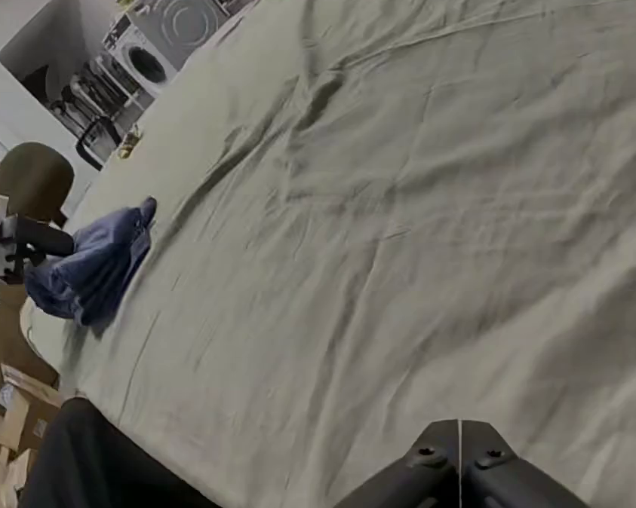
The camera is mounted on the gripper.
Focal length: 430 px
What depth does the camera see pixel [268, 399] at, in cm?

About 22.8 cm

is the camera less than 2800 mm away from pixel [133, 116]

No

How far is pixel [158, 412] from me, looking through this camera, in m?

About 0.294 m

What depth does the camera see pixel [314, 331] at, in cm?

About 23.1 cm

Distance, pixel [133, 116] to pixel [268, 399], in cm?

About 703.4 cm

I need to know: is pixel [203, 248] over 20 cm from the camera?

Yes

